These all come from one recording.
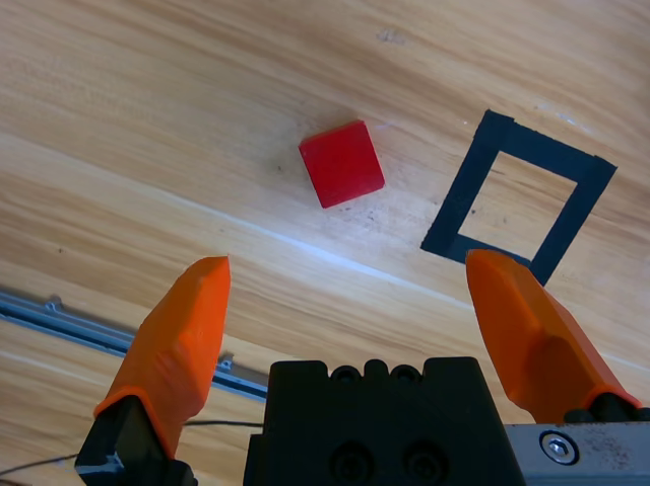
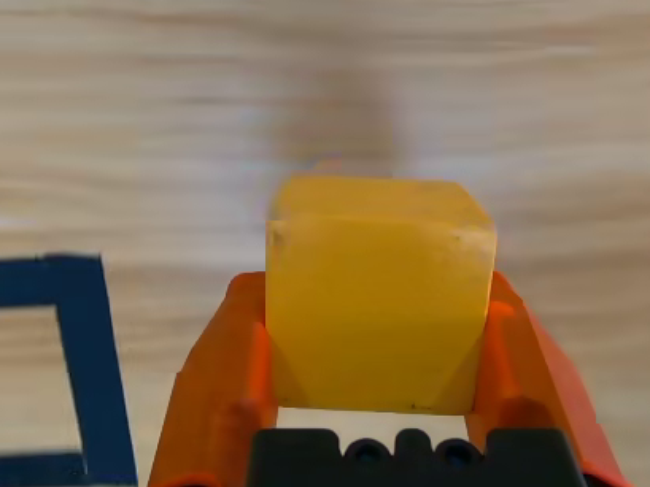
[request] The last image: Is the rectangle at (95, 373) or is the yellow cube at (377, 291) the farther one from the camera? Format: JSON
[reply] {"result": "rectangle"}
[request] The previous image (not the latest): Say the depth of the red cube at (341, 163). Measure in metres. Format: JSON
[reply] {"result_m": 0.231}
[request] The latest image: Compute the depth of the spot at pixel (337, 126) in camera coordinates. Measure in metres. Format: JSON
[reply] {"result_m": 0.208}
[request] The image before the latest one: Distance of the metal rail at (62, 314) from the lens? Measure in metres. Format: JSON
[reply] {"result_m": 0.298}
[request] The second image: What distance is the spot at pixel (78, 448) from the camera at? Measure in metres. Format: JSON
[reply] {"result_m": 0.248}
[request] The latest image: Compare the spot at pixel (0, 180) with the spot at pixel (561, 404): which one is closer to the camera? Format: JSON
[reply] {"result": "spot at pixel (561, 404)"}
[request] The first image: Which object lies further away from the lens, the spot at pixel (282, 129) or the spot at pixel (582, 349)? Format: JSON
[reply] {"result": "spot at pixel (282, 129)"}
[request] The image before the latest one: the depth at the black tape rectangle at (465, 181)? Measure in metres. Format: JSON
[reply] {"result_m": 0.275}
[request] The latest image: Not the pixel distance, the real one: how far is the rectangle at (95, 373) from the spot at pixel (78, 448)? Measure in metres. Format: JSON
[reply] {"result_m": 0.036}
